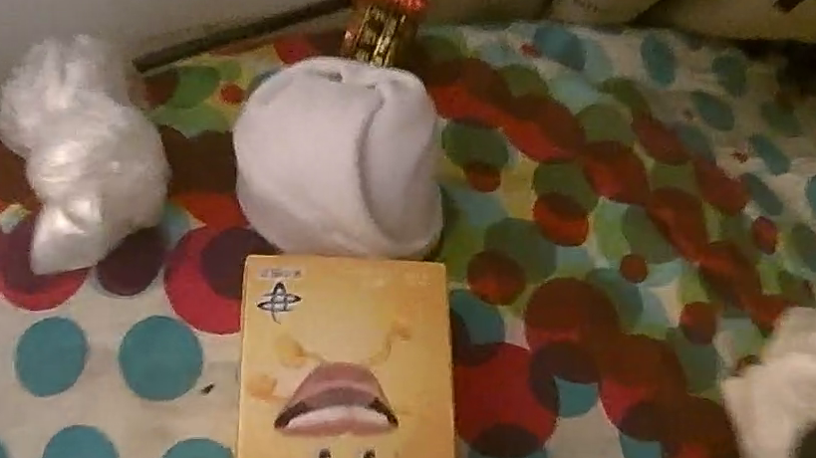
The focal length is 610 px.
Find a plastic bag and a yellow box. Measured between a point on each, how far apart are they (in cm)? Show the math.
Plastic bag: pixel (83, 138), depth ~ 14.5 cm
Yellow box: pixel (348, 426), depth ~ 13.4 cm
Gap across the image ~ 10.1 cm
Depth gap = 14.5 - 13.4 = 1.1 cm
Total distance = sqrt(gap across the image**2 + depth gap**2) = sqrt(10.1**2 + 1.1**2) = 10.2 cm
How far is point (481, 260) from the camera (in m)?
0.187
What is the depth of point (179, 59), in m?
0.189
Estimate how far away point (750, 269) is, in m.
0.202
